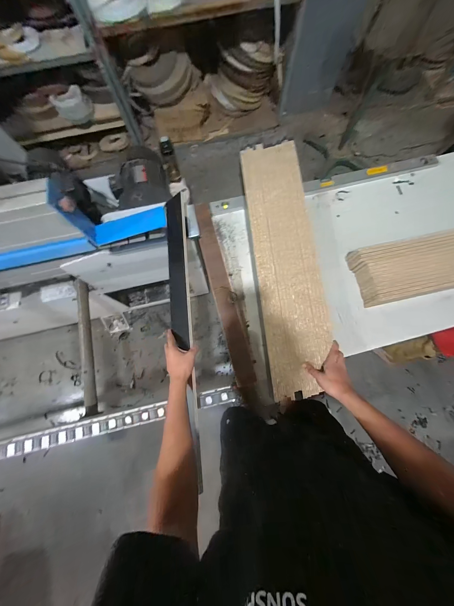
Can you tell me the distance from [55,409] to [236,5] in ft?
9.202

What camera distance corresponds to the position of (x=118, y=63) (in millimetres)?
1416

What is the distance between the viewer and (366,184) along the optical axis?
94.0 cm

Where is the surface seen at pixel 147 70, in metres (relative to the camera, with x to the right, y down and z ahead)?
(-0.553, -1.618, 1.529)

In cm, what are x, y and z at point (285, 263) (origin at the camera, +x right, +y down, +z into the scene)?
(20.2, -13.6, 76.0)

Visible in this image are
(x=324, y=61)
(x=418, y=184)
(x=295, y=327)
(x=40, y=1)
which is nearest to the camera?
(x=295, y=327)

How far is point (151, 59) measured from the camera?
1.477 meters

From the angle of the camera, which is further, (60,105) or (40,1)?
(60,105)

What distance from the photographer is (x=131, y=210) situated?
30.84 inches

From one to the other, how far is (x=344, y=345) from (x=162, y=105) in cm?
215.8

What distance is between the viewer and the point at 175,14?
4.072ft

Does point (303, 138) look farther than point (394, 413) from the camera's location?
Yes

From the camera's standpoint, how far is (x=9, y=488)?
1.391 metres

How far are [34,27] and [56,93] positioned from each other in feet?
0.966

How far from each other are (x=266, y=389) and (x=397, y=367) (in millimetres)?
1283

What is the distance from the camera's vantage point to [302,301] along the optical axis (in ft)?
2.392

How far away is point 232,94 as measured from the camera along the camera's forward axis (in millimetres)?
1858

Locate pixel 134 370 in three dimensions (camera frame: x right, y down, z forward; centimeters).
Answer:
(-65.6, 47.4, 154.9)

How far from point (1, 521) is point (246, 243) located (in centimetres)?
221.6

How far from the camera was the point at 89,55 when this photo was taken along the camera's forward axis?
4.248ft

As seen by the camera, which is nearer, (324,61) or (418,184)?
(418,184)

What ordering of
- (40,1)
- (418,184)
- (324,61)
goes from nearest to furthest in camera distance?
(418,184)
(40,1)
(324,61)

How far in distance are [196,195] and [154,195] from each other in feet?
4.385
